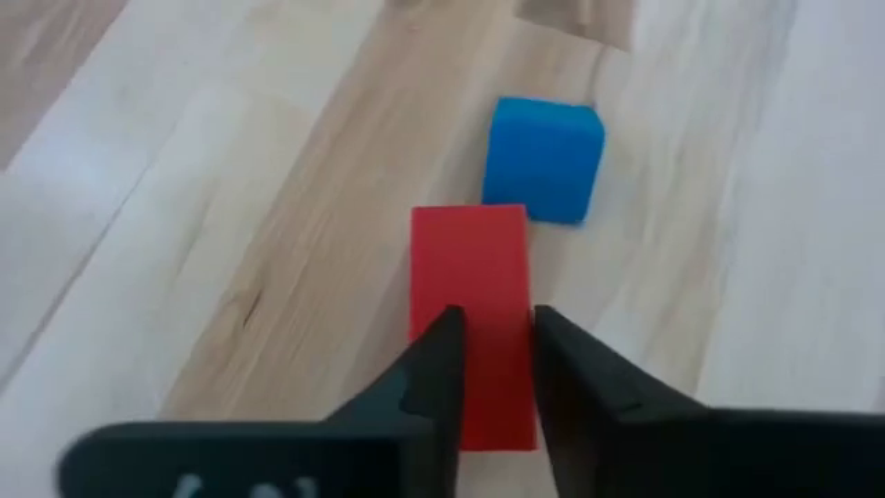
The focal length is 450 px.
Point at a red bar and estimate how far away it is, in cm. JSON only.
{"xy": [470, 318], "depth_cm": 9.4}
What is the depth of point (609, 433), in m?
0.07
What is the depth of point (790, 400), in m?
0.10
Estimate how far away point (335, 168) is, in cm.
10.8
